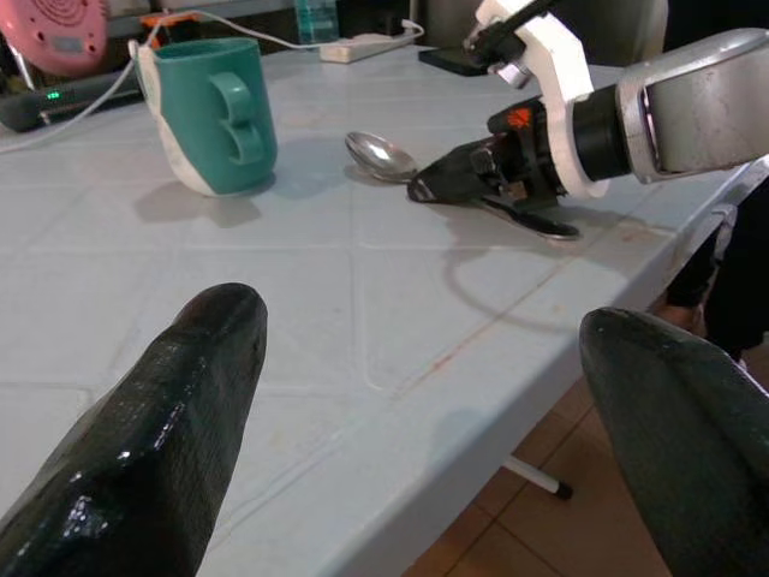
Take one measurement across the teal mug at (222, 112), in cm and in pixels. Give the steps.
True size ≈ 7.2 cm
Endpoints: (159, 124), (268, 104)
Apparent size = √((268 − 159)² + (124 − 104)²) = 111 px
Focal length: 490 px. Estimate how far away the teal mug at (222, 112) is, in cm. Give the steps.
Distance from the camera = focal length × true size / apparent size = 490 × 7.2 / 111 = 31.8 cm
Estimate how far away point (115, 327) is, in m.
0.24
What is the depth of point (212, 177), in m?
0.33
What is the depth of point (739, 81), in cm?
19.6
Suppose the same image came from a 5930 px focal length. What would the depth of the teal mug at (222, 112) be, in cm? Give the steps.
Distance from the camera = focal length × true size / apparent size = 5930 × 7.2 / 111 = 384.6 cm
